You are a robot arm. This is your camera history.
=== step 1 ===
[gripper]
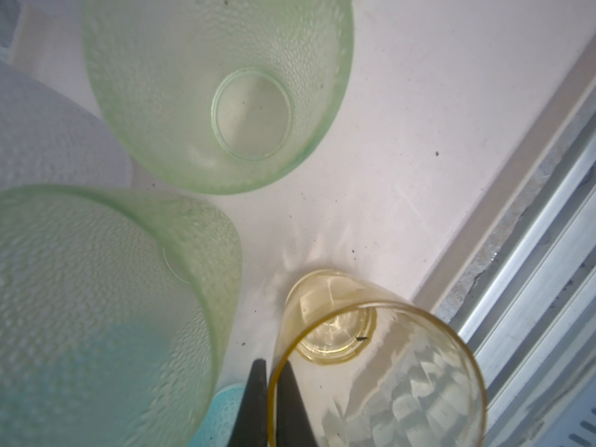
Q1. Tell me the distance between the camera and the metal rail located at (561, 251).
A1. Around 166 mm.

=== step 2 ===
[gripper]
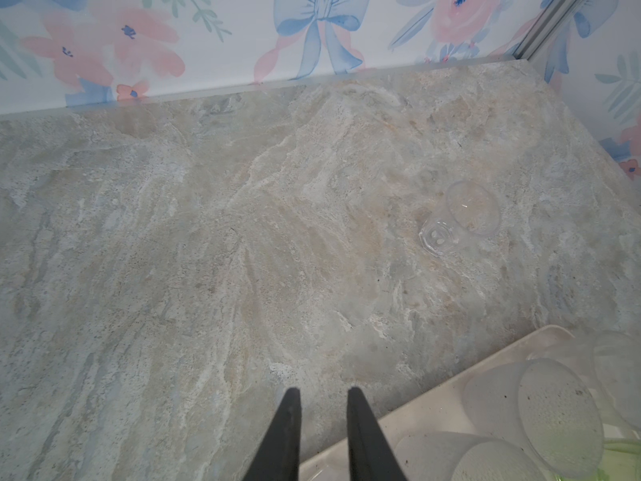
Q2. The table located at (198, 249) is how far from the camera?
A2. Around 287 mm.

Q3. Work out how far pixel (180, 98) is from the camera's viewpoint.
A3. Around 368 mm.

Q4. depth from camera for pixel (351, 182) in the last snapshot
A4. Around 360 mm.

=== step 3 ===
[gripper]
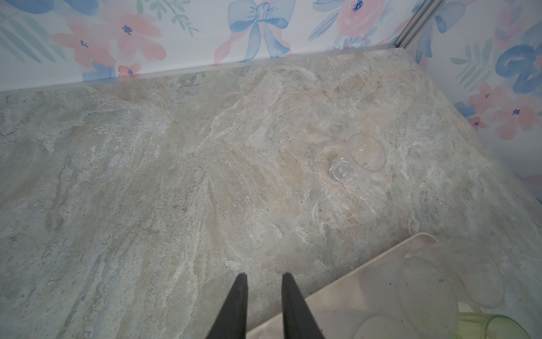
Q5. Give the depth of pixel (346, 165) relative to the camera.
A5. Around 361 mm.

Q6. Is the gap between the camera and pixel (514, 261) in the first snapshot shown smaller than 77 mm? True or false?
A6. False.

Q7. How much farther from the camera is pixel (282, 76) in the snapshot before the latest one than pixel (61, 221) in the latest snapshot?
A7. 197 mm.

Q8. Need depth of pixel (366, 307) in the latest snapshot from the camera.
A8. Around 264 mm.

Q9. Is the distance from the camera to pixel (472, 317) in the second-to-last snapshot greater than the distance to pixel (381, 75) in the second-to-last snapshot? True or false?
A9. False.

